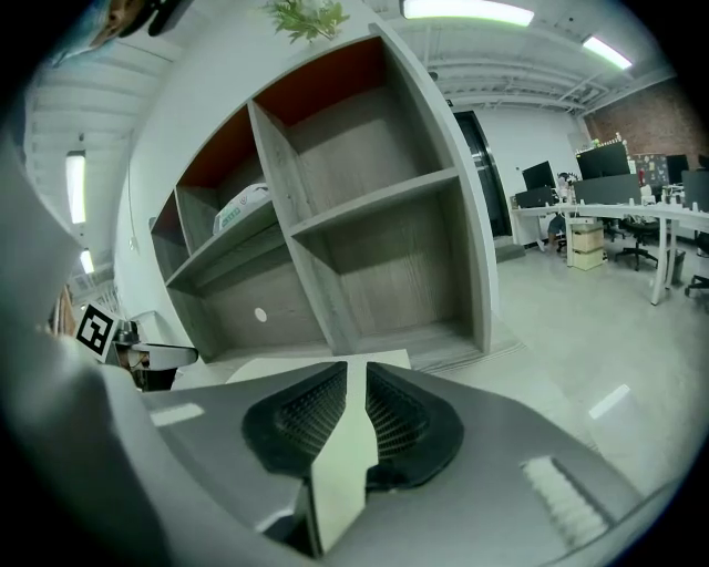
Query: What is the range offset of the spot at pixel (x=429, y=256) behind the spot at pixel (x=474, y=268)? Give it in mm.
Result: 114 mm
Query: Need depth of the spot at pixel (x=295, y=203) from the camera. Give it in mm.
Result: 268 mm
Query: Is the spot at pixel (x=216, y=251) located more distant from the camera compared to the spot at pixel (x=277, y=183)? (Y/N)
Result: Y
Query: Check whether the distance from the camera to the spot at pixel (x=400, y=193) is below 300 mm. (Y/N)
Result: Y
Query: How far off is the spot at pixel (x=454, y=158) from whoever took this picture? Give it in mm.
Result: 161 mm
